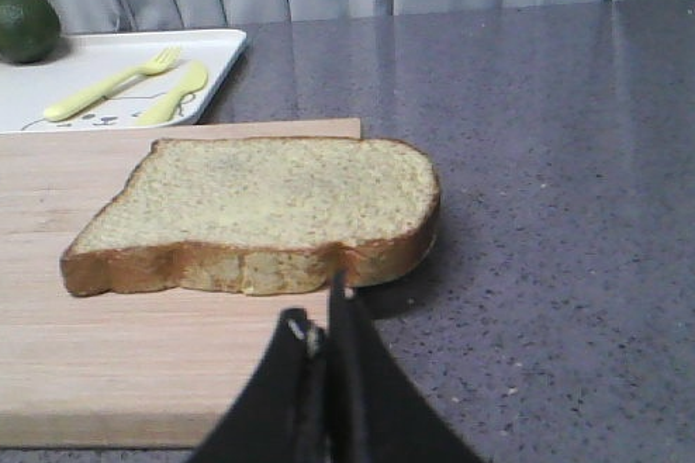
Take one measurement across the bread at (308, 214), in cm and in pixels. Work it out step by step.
Actual size ≈ 13.8 cm
Edges: (94, 216), (436, 214)
Apparent size = √((436 − 94)² + (216 − 214)²) = 342 px
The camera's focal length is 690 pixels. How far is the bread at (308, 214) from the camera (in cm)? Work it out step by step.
Distance = focal length × actual size / apparent size = 690 × 13.8 / 342 = 27.8 cm
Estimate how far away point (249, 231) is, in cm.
26.4
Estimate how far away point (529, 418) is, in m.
0.215
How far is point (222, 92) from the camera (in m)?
0.544
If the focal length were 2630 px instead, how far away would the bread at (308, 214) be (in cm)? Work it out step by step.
Distance = focal length × actual size / apparent size = 2630 × 13.8 / 342 = 106.1 cm
